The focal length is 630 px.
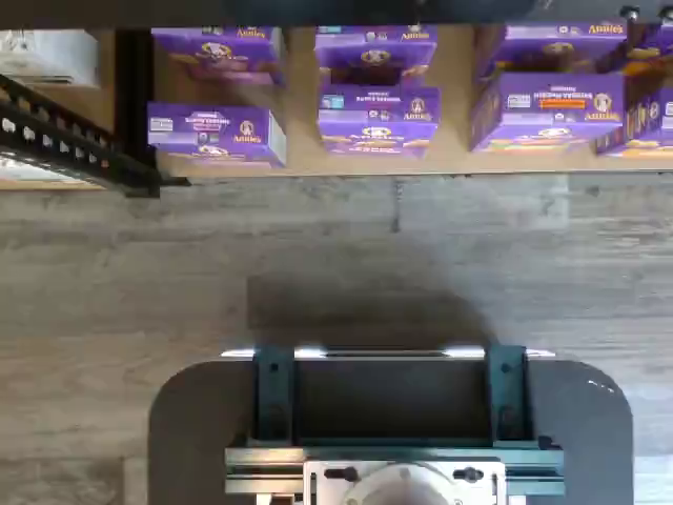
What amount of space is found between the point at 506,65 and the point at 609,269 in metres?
0.38

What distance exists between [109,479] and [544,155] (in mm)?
850

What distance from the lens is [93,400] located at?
40.48 inches

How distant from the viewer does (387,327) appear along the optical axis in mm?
1014

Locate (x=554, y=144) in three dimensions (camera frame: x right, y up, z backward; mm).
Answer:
(292, 167, -891)

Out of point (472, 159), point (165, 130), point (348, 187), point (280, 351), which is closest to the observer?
point (280, 351)

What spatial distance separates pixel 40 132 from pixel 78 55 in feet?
0.89

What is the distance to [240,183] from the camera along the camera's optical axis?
3.346ft

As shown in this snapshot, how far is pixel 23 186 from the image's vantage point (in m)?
1.00

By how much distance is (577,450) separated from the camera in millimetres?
662

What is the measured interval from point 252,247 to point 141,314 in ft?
0.69

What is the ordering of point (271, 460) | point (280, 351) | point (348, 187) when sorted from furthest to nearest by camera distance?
point (348, 187)
point (280, 351)
point (271, 460)

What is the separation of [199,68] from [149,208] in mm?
258

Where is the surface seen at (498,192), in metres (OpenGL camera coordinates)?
(0.244, 0.114, -1.007)

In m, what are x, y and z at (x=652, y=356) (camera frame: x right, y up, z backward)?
(0.481, -0.144, -1.001)

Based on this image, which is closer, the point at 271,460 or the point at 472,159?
the point at 271,460

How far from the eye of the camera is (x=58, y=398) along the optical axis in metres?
1.03

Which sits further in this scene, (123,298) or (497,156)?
(123,298)

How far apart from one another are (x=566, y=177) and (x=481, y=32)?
27.3cm

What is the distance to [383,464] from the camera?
1.965ft

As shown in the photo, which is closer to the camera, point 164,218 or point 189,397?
point 189,397

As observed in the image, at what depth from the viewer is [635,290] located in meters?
1.00

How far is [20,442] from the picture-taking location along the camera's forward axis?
1032 mm
